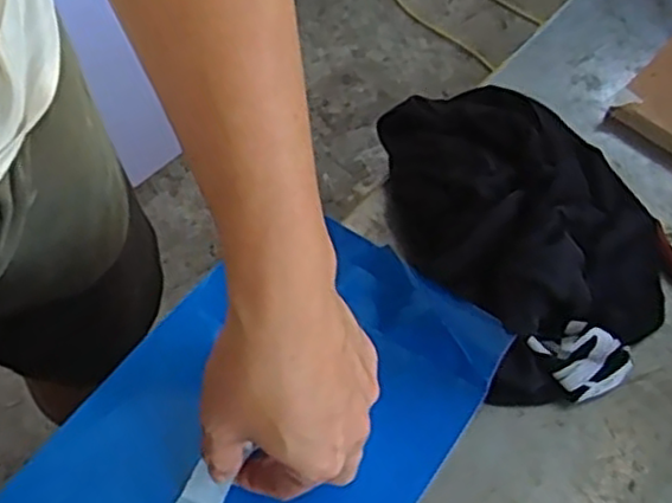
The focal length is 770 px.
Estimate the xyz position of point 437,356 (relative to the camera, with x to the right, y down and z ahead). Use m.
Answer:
(0.064, 0.066, 0.486)

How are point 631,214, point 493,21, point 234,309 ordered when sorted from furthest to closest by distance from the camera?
point 493,21 > point 631,214 > point 234,309

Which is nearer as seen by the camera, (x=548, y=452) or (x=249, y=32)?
(x=249, y=32)

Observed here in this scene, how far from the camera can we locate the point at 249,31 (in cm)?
31.9

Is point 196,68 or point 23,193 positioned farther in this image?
point 23,193

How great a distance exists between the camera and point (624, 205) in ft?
1.783

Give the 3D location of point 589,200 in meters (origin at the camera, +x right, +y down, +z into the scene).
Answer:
(0.169, -0.034, 0.509)

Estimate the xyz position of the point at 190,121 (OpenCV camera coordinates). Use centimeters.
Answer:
(-6.3, -5.7, 33.9)

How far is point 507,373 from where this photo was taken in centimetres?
48.2

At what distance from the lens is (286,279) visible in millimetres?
336

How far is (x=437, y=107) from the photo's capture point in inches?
21.93

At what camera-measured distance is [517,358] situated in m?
0.484

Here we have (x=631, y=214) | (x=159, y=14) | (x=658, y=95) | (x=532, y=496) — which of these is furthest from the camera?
(x=658, y=95)

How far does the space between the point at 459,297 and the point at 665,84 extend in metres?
0.272

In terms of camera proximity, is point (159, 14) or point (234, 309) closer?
point (159, 14)

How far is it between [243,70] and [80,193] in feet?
0.913

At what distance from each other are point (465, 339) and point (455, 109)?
0.174 metres

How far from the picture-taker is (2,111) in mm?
442

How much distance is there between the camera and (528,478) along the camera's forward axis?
0.462 m

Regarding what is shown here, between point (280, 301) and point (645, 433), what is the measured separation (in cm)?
27.2

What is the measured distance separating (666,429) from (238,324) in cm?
29.3

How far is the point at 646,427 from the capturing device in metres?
0.478

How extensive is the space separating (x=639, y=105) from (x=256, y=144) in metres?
0.380
